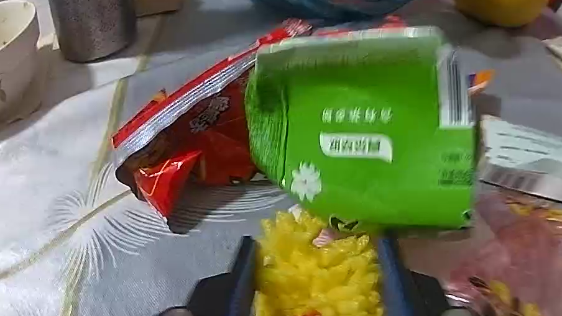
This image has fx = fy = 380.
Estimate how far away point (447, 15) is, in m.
0.377
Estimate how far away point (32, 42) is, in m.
0.188
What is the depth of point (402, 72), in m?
0.113
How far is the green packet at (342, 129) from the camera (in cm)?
12.8
